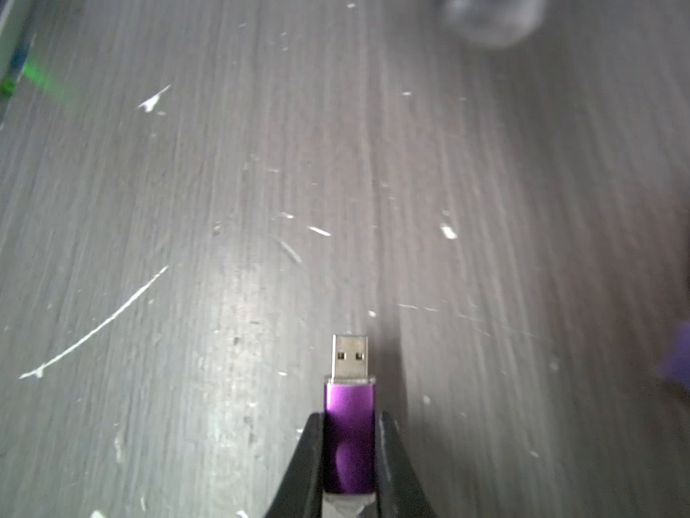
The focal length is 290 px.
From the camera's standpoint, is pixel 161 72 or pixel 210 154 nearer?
pixel 210 154

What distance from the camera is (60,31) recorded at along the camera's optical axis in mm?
202

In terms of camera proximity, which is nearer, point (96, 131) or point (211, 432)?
point (211, 432)

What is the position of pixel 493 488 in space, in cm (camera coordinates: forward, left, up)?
(9.8, -5.1, -7.4)

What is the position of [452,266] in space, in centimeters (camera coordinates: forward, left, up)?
(12.0, -4.5, -0.3)

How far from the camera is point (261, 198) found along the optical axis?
0.143m

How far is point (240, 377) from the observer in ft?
0.397

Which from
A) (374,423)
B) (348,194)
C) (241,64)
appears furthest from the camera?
(241,64)

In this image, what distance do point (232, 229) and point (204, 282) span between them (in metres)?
0.026

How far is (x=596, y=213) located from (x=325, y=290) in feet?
0.385

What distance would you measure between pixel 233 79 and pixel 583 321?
0.203 meters

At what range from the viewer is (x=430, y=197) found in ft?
0.427

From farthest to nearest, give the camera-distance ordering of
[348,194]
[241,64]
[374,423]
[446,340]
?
[241,64] > [348,194] > [446,340] > [374,423]

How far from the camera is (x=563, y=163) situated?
12.5cm

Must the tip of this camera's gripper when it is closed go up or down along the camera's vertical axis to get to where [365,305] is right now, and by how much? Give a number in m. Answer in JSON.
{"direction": "up", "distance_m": 0.033}

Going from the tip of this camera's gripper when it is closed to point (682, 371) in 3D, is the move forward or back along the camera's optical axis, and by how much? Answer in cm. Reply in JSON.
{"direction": "back", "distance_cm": 1.8}

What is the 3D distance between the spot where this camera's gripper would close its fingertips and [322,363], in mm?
29

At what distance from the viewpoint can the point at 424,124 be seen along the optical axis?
0.141 m

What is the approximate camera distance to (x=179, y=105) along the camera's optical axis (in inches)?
6.60

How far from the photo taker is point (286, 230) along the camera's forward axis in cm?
13.7

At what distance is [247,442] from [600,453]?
0.127 metres

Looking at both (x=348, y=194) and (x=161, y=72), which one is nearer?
(x=348, y=194)

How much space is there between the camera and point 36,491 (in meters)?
0.121

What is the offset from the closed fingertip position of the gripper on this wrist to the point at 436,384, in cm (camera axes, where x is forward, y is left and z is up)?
(1.4, -3.2, 0.7)

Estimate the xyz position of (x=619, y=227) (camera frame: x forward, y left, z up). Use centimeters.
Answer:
(11.5, -11.2, 1.2)

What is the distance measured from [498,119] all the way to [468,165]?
0.027 meters

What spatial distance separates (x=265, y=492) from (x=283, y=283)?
7.4cm
